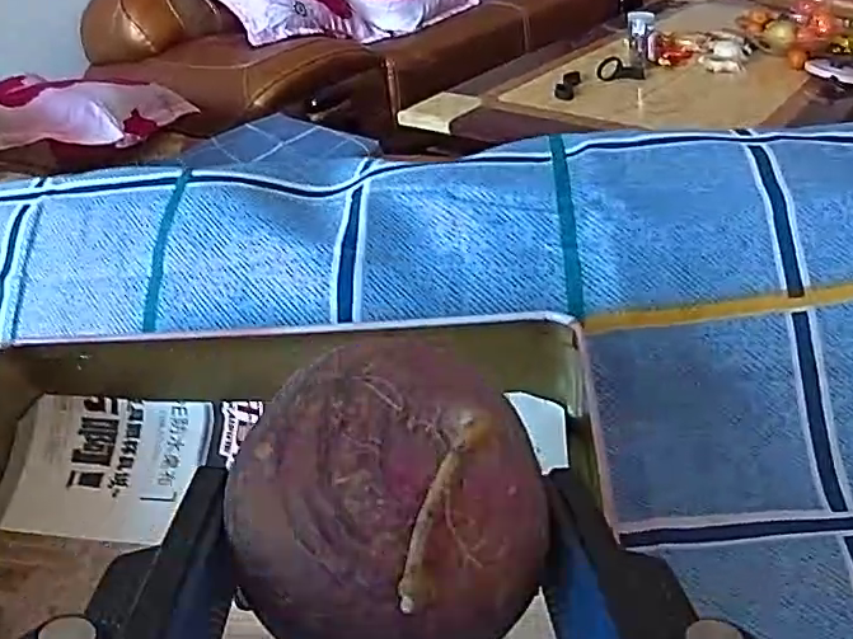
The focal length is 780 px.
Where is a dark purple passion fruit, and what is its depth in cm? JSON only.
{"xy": [387, 512], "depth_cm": 9.0}
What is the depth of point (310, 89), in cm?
194.3
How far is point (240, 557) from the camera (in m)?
0.096
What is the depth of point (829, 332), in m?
0.229
